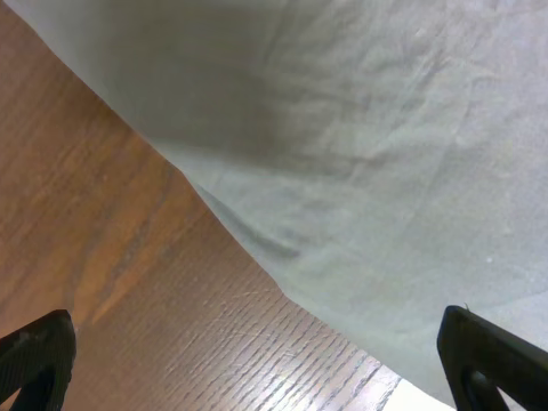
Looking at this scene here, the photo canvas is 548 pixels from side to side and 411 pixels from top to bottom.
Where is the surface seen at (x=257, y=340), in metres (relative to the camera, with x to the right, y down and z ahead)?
(-0.011, 0.085, 0.231)

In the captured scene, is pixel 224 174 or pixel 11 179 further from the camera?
pixel 11 179

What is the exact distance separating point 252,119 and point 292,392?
0.17 m

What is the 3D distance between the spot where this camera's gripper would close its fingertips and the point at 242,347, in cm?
14.8

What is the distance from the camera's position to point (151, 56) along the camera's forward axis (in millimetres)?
191

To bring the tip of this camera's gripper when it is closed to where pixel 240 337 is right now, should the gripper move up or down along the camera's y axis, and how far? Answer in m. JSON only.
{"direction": "down", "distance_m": 0.048}

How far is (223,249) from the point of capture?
0.760ft

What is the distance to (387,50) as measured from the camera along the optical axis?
7.32 inches

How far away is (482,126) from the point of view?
0.633 ft

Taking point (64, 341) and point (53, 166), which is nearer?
point (64, 341)

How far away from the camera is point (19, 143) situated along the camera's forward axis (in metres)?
0.23

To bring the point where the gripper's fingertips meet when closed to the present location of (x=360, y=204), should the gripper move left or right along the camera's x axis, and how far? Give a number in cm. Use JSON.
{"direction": "right", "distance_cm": 4.9}

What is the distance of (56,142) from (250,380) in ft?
0.64

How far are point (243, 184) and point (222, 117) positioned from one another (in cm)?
3.6

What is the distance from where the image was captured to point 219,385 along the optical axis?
23.2 centimetres

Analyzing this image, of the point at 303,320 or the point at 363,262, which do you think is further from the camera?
the point at 303,320

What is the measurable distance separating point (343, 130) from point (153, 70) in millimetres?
104

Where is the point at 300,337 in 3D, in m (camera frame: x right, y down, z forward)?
(0.016, 0.082, 0.230)

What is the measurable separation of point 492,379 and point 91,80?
216 mm

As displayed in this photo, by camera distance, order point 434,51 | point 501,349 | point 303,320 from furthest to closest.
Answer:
point 303,320
point 434,51
point 501,349

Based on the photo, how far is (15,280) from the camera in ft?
0.77

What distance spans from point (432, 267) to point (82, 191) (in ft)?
0.69

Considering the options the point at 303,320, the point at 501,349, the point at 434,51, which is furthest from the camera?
the point at 303,320

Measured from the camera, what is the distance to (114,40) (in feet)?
0.63

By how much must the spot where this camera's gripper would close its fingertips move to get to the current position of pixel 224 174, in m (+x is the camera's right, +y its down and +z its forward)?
(-0.021, -0.051, 0.098)

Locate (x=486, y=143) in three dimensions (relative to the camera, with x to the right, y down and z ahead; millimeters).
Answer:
(108, -32, 193)

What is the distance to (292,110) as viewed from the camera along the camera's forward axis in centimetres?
18.6
